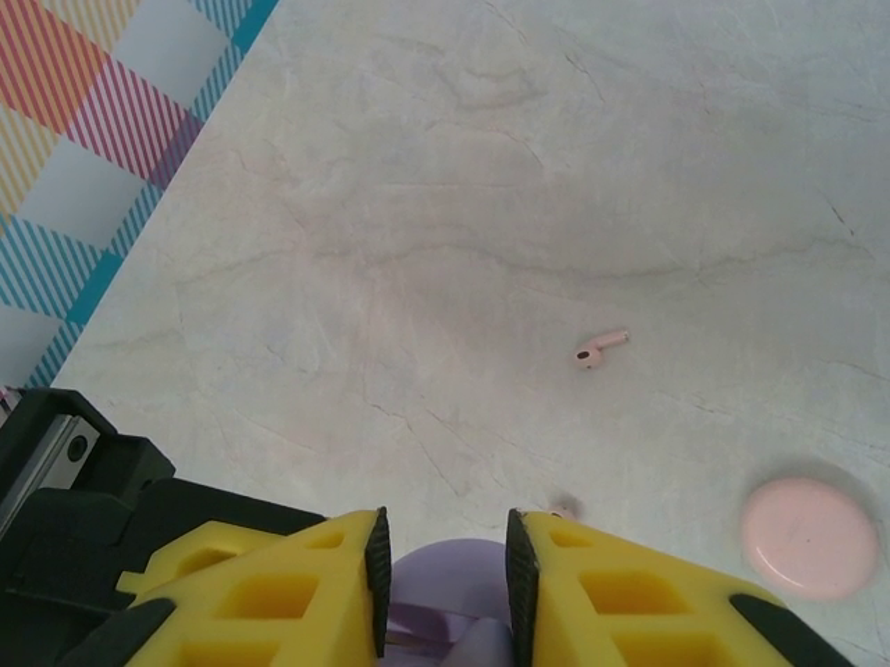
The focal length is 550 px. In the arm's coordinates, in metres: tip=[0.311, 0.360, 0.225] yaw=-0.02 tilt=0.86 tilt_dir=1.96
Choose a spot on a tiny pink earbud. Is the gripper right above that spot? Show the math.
Tiny pink earbud: at (588, 355)
Where the gripper would land: (455, 540)
Error right in the image ≈ -0.008 m, ignoring height (the point only appears right of the landing spot because of the viewpoint)
Error up in the image ≈ 0.087 m
Image right, in the arm's axes = (cos(yaw), sin(yaw)) = (cos(-0.02), sin(-0.02)) = (1.000, -0.020)
Image up, in the arm's axes = (-sin(yaw), cos(yaw)) = (0.020, 1.000)
Move = error right × image right + error up × image up = -0.008 × (1.000, -0.020) + 0.087 × (0.020, 1.000) = (-0.006, 0.087) m
Target = tip + move = (0.311, 0.360) + (-0.006, 0.087) = (0.305, 0.447) m
Length of the move = √((-0.006)² + 0.087²) = 0.087 m
Lined up (within 0.02 m)? 0.087 ≥ 0.02, so no
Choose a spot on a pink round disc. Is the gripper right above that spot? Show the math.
Pink round disc: at (811, 541)
Where the gripper would land: (455, 540)
Error right in the image ≈ 0.078 m
Error up in the image ≈ -0.007 m
Image right, in the arm's axes = (cos(yaw), sin(yaw)) = (cos(-0.02), sin(-0.02)) = (1.000, -0.020)
Image up, in the arm's axes = (-sin(yaw), cos(yaw)) = (0.020, 1.000)
Move = error right × image right + error up × image up = 0.078 × (1.000, -0.020) + (-0.007) × (0.020, 1.000) = (0.078, -0.009) m
Target = tip + move = (0.311, 0.360) + (0.078, -0.009) = (0.389, 0.351) m
Length of the move = √(0.078² + (-0.009)²) = 0.079 m
Lined up (within 0.02 m)? 0.079 ≥ 0.02, so no
